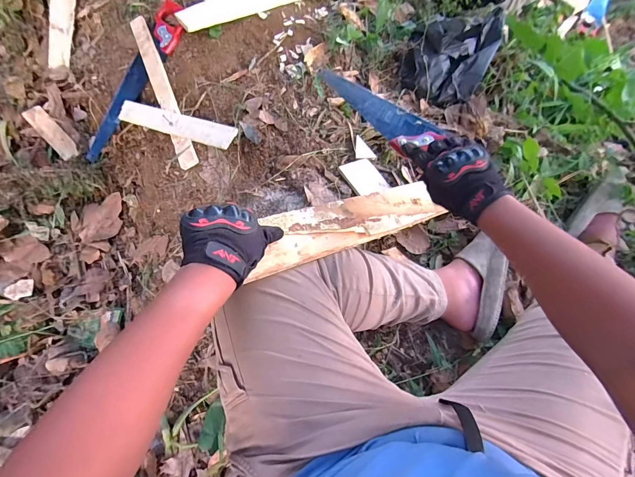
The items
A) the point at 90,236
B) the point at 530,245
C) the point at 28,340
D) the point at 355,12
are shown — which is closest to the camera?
the point at 530,245

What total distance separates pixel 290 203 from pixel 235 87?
34.3 cm

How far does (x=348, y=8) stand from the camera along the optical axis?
1.013 m

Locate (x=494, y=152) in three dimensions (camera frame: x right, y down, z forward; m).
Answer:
(0.468, -0.226, 0.885)

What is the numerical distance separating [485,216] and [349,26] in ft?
2.566

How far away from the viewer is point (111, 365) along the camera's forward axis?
281 mm

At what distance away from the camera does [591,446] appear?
0.456m

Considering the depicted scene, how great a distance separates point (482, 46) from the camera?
98.6 centimetres

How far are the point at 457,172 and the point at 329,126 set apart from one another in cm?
44.3

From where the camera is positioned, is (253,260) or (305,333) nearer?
(253,260)

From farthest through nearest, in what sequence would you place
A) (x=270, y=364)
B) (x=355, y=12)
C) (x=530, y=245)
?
(x=355, y=12)
(x=270, y=364)
(x=530, y=245)

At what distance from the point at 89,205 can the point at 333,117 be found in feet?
2.263

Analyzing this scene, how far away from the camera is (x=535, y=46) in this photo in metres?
1.183

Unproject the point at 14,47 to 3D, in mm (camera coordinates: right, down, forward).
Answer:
(-968, -610, 1067)

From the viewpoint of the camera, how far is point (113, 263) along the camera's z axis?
832 millimetres

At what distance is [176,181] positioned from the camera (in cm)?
75.7

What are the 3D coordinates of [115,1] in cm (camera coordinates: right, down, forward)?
(-58.7, -68.7, 96.9)

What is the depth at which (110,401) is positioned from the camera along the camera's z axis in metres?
0.269

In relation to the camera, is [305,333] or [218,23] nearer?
[305,333]

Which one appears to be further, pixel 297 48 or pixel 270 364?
pixel 297 48

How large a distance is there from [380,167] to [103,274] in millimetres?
737

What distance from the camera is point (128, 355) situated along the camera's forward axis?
0.291 meters

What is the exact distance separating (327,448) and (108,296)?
65.1 cm
